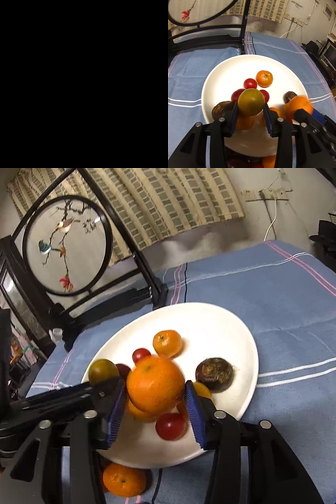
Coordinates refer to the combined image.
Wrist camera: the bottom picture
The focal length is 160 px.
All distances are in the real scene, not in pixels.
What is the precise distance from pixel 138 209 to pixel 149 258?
35.4 centimetres

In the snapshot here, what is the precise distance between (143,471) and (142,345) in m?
0.204

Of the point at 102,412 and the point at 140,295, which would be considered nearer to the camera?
the point at 102,412

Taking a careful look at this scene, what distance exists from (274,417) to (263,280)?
0.910ft

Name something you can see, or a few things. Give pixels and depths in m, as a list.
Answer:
- orange (155, 384): 0.098 m

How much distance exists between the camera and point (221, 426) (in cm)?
6.8

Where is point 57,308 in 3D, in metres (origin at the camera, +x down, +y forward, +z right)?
(-0.097, 0.436, -0.369)

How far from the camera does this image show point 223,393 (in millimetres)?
155

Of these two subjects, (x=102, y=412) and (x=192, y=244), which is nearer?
(x=102, y=412)

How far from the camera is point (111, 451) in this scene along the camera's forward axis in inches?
5.00

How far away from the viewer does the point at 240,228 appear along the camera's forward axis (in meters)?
0.739

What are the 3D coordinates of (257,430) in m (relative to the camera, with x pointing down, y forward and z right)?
(0.047, 0.062, 0.047)

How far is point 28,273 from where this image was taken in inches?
12.82

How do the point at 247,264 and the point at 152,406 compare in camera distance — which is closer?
the point at 152,406

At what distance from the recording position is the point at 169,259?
963 millimetres

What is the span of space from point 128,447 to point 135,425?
0.030m

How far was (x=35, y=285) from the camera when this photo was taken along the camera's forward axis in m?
0.356

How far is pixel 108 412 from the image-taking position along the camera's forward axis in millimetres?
76
